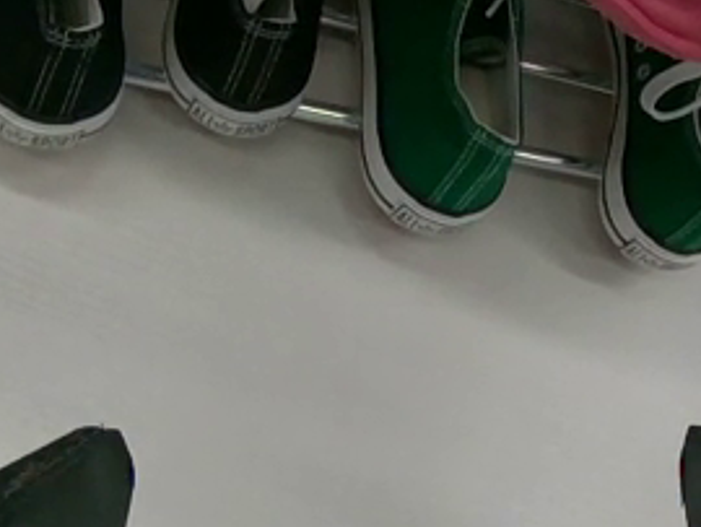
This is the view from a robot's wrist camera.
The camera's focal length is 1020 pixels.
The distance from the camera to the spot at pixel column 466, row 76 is 44.8cm.
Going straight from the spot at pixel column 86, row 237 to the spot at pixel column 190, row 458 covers 10.7cm.
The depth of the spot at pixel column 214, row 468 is 43.0cm.
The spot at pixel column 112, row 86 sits 42.3cm from the camera.
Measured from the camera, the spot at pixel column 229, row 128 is 45.2cm away.
